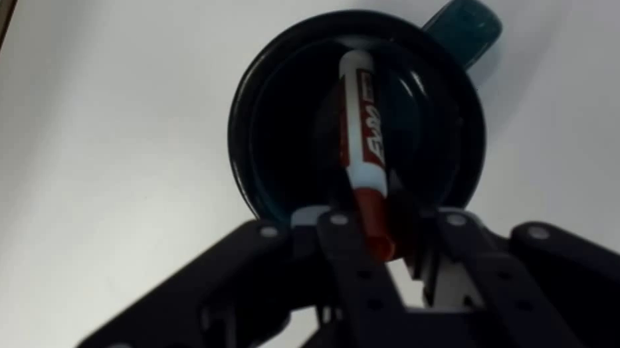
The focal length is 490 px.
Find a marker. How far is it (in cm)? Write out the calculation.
Pixel: (361, 141)
Opposite edges: (339, 158), (383, 153)
Size in pixels = √((383 - 339)² + (158 - 153)²) = 44 px
Real size ≈ 1.5 cm
Depth = focal length · real size / size in pixels = 490 · 1.5 / 44 = 16.7 cm
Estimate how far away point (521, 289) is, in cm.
9.3
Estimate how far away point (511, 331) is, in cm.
8.0
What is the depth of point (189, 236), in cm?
30.9
